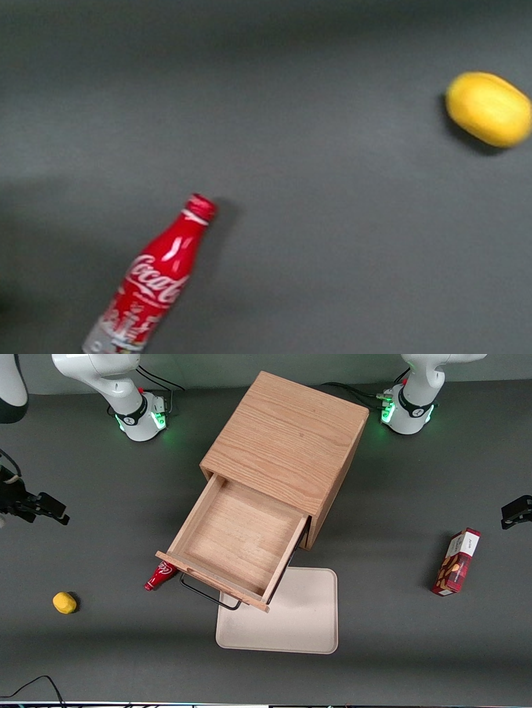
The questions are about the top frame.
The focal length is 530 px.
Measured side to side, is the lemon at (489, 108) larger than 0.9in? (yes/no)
yes
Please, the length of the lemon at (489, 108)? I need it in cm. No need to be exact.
9
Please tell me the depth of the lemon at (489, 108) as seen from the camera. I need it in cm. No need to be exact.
48
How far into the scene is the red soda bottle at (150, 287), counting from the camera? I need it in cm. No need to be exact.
51
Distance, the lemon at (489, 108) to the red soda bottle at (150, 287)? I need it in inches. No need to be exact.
14
